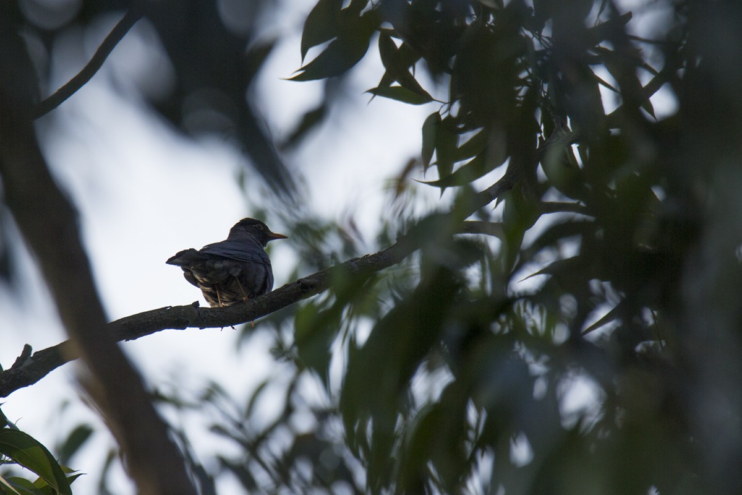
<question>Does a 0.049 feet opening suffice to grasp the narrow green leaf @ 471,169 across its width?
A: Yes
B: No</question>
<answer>B</answer>
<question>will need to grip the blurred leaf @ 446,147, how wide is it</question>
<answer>0.1 feet</answer>
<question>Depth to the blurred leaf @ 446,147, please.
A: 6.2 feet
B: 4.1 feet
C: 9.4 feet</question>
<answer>A</answer>
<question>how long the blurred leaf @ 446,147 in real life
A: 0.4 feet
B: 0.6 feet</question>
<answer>A</answer>
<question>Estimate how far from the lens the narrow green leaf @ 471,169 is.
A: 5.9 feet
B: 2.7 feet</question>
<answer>A</answer>
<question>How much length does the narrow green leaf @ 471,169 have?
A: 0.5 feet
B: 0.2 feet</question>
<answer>A</answer>
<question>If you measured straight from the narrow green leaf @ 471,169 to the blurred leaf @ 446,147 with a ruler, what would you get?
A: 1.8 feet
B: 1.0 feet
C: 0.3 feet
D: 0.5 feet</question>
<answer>C</answer>
